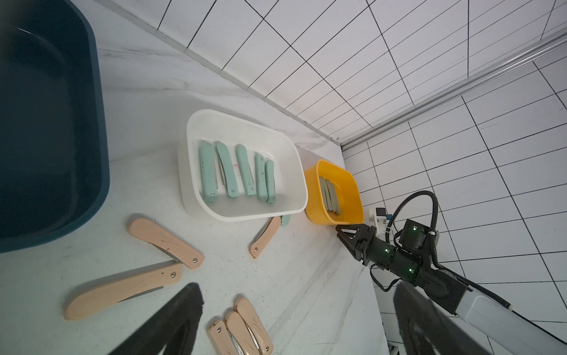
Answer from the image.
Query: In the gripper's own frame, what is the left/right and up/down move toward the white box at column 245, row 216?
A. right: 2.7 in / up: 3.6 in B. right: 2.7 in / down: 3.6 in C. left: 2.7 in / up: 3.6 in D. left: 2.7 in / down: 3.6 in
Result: D
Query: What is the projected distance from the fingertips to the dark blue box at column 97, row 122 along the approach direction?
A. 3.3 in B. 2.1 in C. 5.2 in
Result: C
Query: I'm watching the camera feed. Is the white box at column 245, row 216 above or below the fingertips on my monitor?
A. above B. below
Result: A
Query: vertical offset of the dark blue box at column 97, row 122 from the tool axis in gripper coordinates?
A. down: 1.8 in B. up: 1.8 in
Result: B
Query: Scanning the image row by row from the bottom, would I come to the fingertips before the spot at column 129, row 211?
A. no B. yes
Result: B
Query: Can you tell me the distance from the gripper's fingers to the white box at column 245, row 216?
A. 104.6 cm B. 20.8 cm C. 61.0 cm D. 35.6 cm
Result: B
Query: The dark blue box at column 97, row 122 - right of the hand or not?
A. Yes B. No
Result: B
